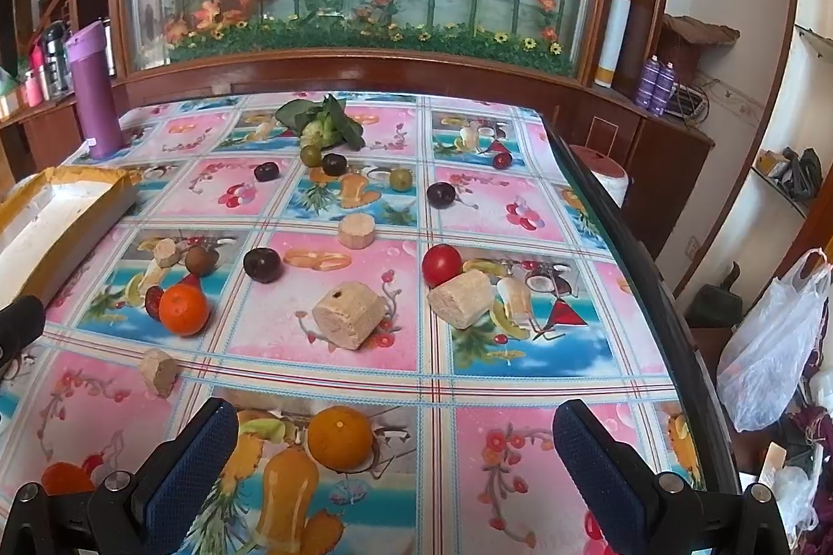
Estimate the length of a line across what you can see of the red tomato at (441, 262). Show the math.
Real size ≈ 3.0 cm
Opposite edges: (422, 273), (459, 253)
Size in the image = √((459 − 422)² + (273 − 253)²) = 42 px
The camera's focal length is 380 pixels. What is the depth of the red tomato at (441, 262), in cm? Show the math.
Distance = focal length × real size / size in the image = 380 × 3.0 / 42 = 27.1 cm
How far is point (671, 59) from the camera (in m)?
0.92
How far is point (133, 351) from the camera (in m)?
0.21
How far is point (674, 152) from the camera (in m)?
1.06
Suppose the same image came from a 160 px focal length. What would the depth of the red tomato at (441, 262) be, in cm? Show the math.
Distance = focal length × real size / size in the image = 160 × 3.0 / 42 = 11.4 cm
